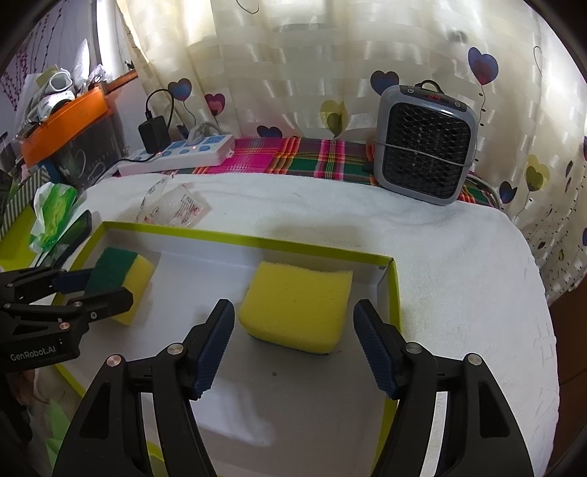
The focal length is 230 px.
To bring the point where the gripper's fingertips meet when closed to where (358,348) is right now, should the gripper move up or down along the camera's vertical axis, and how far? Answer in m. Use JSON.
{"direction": "down", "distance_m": 0.028}

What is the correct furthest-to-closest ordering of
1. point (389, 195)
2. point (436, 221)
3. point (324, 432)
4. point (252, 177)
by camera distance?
point (252, 177)
point (389, 195)
point (436, 221)
point (324, 432)

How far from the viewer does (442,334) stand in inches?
5.12

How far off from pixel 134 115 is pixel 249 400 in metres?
0.606

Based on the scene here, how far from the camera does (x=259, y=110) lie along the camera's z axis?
1.107 feet

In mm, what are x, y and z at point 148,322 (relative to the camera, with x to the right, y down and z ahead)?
(-112, 59, 142)

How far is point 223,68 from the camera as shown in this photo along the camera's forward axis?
280mm

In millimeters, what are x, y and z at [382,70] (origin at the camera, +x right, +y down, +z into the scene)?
(129, -249, 228)

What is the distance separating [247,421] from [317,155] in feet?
1.112

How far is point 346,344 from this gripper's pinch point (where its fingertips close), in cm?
4.2

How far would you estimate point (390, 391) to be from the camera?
6.1 centimetres

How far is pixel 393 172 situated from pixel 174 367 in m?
0.261

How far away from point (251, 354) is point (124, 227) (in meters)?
0.169

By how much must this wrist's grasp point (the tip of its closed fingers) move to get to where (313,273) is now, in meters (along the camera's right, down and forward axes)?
(0.012, -0.020, 0.004)

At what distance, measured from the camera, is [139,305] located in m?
0.152

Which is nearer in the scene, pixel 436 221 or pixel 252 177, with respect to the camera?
pixel 436 221

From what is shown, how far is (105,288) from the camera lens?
12.9cm

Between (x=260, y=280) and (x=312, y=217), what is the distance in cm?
10.8

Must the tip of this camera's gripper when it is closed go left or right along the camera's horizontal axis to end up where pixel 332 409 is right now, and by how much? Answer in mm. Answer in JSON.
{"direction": "right", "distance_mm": 23}

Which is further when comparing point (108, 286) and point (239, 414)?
point (108, 286)

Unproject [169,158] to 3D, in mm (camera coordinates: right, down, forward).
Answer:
(-207, -148, 321)

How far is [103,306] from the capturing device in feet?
0.350

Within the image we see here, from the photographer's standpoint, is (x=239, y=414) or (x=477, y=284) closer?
(x=239, y=414)

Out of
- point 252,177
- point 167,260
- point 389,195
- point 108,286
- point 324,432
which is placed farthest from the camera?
point 252,177

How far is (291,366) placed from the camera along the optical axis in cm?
12.3

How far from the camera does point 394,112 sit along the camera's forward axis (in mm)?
187

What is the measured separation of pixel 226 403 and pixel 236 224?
15.6 cm
